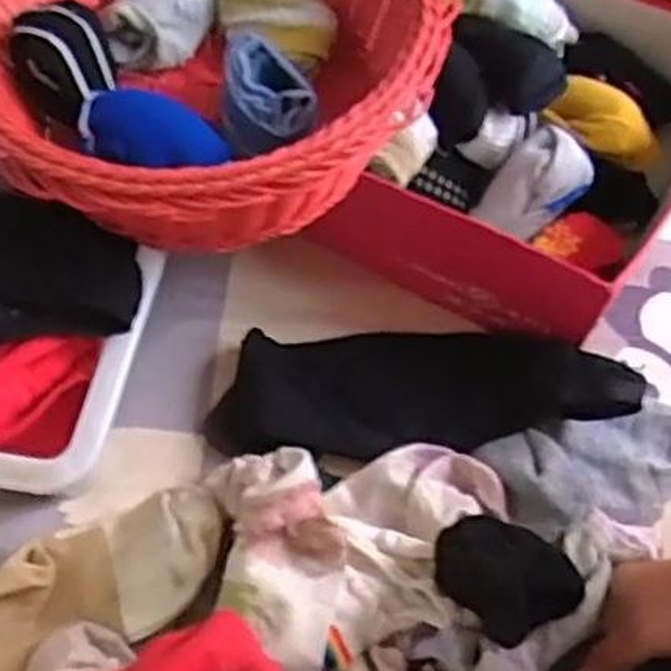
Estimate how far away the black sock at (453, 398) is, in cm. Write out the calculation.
Edges: (220, 398), (641, 403)
Physical size ≈ 26.6 cm
Size in the image = √((641 - 220)² + (403 - 398)²) = 421 px
Focal length ≈ 920 px
Depth = focal length · physical size / size in the image = 920 · 26.6 / 421 = 58.1 cm
